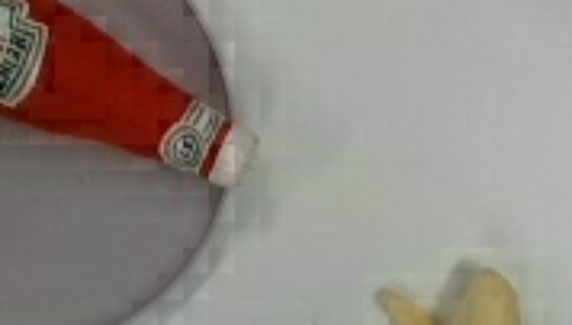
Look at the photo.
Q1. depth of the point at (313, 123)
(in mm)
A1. 585

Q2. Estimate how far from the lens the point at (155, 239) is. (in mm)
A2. 567

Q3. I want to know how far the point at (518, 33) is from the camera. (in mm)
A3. 586

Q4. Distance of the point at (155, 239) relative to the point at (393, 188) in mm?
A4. 142

